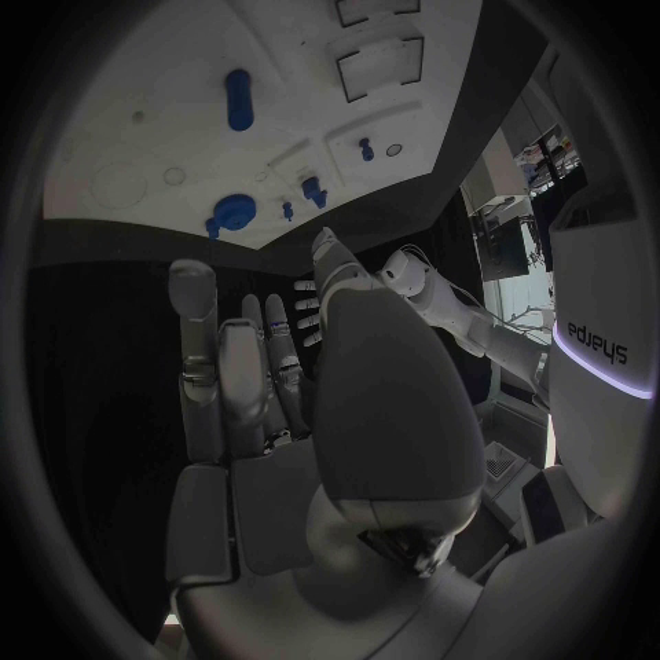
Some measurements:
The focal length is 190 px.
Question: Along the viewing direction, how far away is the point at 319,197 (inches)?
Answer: 9.9 inches.

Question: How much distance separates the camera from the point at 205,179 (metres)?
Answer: 0.147 metres.

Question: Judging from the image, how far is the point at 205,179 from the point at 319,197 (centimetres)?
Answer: 16.0 centimetres.

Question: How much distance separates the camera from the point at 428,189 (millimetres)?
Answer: 328 millimetres.

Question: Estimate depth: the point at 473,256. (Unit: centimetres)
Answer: 127.3 centimetres.

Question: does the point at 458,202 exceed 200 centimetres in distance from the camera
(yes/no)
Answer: No.

